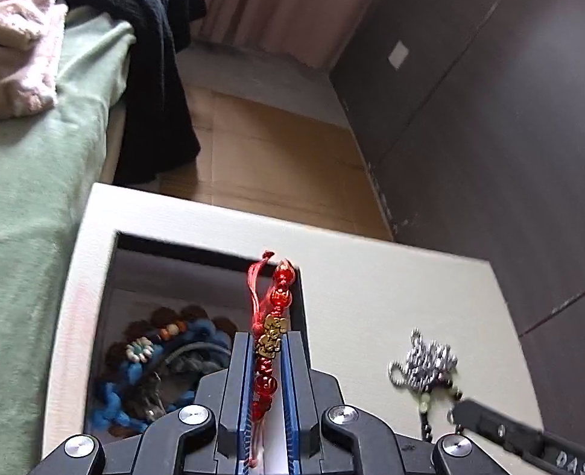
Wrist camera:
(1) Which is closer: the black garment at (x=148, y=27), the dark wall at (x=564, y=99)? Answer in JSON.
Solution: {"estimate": "black garment"}
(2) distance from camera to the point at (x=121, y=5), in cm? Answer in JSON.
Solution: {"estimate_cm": 41.7}
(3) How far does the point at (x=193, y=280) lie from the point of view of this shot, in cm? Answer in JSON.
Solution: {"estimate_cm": 20.1}
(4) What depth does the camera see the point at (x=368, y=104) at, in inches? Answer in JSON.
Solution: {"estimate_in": 52.1}
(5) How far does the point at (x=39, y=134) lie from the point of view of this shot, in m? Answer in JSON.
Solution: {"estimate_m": 0.254}
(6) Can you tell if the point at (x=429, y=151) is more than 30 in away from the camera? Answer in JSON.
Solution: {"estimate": true}
